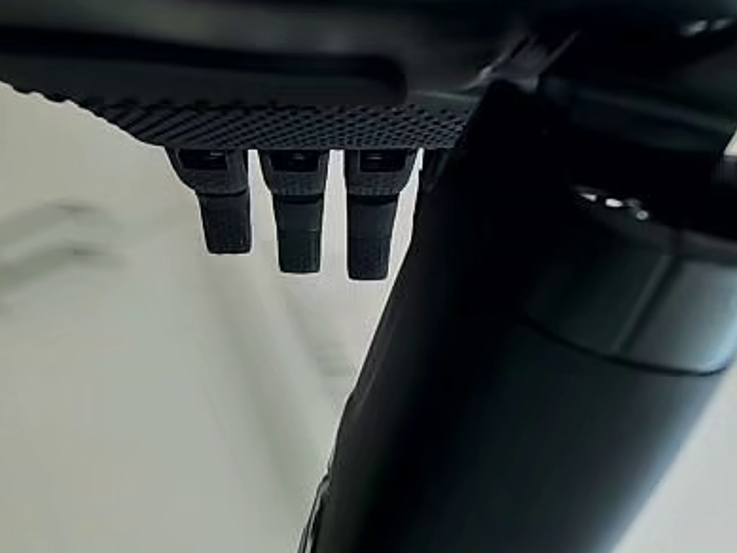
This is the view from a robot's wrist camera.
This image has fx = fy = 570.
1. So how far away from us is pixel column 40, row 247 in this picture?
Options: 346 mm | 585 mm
585 mm
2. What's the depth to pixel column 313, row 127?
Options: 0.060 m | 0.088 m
0.088 m
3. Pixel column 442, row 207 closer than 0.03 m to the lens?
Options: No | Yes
No
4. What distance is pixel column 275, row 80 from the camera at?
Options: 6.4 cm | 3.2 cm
6.4 cm
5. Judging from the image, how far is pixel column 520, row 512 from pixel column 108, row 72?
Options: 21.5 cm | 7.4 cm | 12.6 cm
7.4 cm
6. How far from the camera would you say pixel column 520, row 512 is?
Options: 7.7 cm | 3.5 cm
7.7 cm
